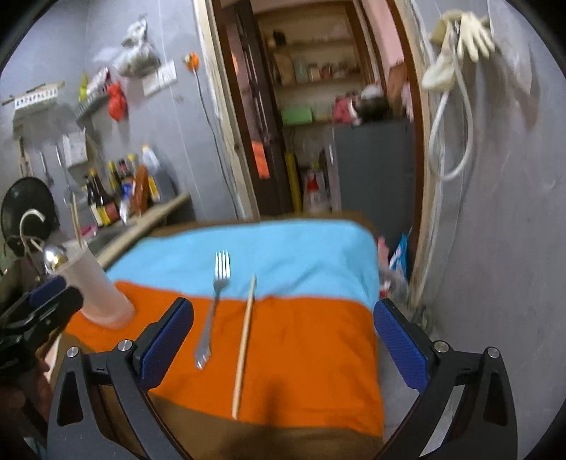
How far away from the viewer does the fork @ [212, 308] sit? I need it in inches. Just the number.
10.3

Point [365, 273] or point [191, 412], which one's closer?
point [191, 412]

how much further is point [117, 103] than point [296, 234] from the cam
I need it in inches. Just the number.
9.6

